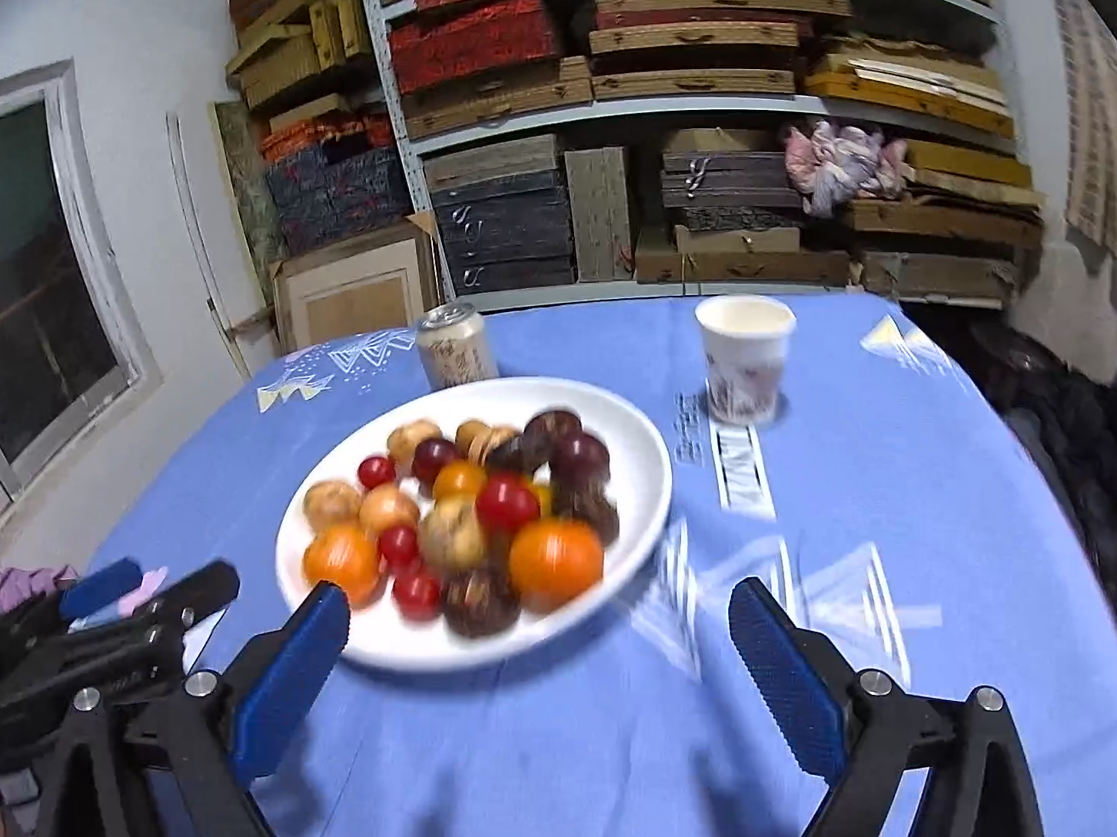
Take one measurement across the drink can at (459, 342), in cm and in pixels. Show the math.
Physical span ≈ 5.9 cm
Opposite edges: (419, 354), (485, 335)
Span in the image = √((485 − 419)² + (354 − 335)²) = 69 px
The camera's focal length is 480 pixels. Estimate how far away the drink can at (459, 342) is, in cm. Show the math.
Depth = focal length × physical span / span in the image = 480 × 5.9 / 69 = 41.0 cm
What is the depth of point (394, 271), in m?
1.28
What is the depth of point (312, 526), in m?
0.29
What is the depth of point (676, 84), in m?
0.89
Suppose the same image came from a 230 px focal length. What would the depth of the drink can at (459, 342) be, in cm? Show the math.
Depth = focal length × physical span / span in the image = 230 × 5.9 / 69 = 19.7 cm
